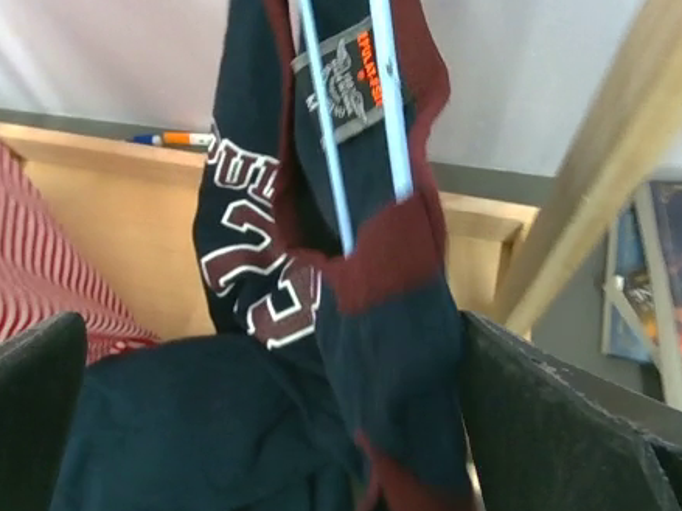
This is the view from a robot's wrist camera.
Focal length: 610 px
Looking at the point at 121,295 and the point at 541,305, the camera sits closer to the point at 541,305.
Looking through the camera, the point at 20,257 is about 38 cm away.
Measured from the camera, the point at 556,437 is 10 cm away.
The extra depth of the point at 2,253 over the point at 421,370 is 22 cm.
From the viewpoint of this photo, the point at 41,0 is 50 cm away.
